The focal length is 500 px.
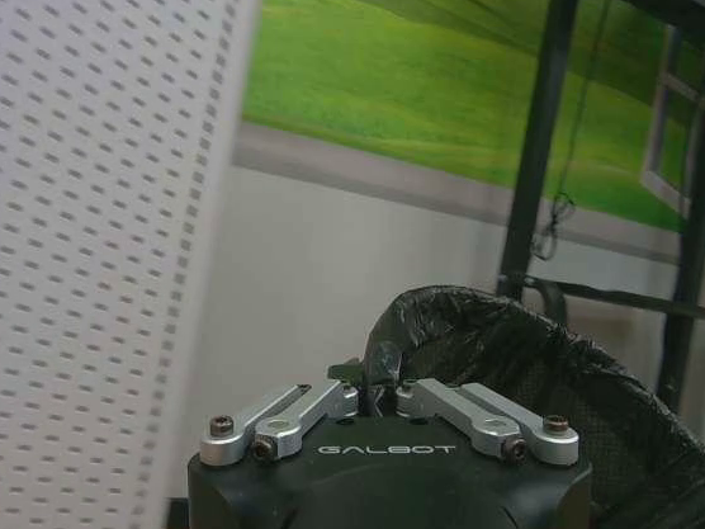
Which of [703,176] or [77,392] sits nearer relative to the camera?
[77,392]

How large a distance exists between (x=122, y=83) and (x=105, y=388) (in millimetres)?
235

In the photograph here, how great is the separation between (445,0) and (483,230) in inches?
19.32

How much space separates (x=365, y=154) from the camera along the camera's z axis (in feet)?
3.285

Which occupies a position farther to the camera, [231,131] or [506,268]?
[506,268]

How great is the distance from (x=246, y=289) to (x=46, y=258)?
1.912 feet

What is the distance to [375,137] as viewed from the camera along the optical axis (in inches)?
39.60

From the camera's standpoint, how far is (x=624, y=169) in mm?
1234

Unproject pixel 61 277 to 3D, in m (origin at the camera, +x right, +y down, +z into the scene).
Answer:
(-0.217, 0.010, 0.367)

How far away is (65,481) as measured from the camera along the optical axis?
0.379 metres

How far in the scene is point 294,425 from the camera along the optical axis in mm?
158

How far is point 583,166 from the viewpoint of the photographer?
118.9cm

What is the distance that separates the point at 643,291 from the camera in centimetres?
128.9

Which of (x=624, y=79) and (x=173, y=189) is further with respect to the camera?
(x=624, y=79)

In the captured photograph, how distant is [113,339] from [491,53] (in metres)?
0.995

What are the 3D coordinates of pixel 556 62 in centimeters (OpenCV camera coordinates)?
(39.8, -39.4, 97.2)

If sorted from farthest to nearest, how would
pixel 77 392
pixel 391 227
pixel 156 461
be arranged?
pixel 391 227, pixel 156 461, pixel 77 392

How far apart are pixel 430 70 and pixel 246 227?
0.503 meters

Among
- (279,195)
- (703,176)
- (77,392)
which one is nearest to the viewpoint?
(77,392)

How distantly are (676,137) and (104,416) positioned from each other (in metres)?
1.436

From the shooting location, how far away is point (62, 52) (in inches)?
14.05

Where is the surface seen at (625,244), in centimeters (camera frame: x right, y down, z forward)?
(68.5, -5.1, 125.3)

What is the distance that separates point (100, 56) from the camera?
36.6cm
